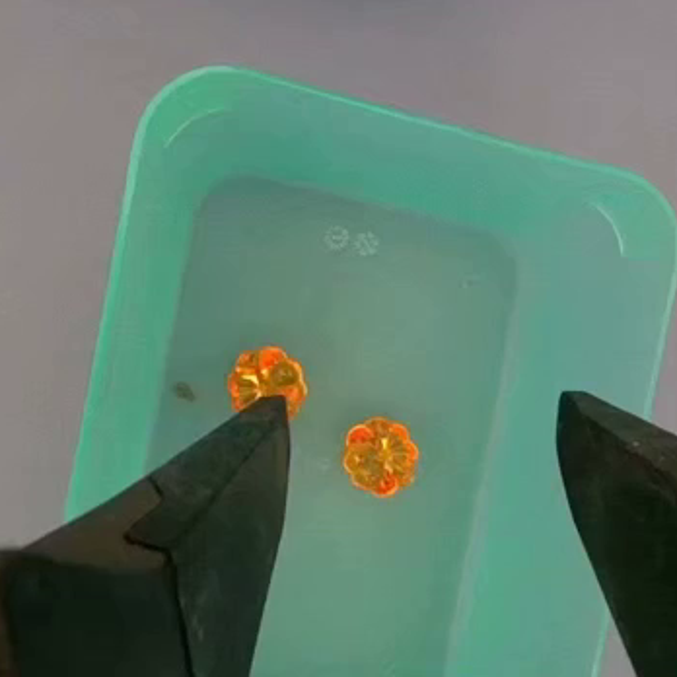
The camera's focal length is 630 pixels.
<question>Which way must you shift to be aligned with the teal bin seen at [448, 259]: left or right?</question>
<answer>right</answer>
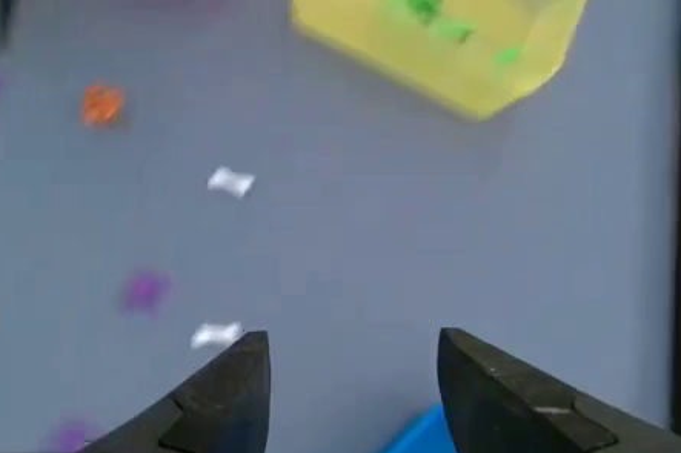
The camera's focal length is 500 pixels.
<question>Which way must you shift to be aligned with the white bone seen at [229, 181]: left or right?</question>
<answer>left</answer>
